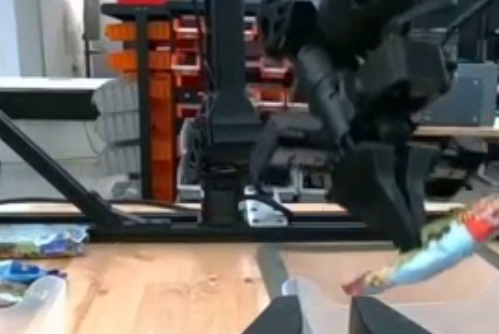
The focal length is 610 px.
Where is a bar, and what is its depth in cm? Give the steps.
Pixel: (460, 237)
Edge pixels: (435, 222), (458, 262)
Span in pixels = sqrt((458 - 435)^2 + (262 - 222)^2) = 46 px
Real span: about 2.9 cm
Distance = focal length * real span / span in pixels = 610 * 2.9 / 46 = 38.5 cm
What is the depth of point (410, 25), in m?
0.425
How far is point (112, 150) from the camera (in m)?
2.648
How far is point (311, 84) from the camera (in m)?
0.466
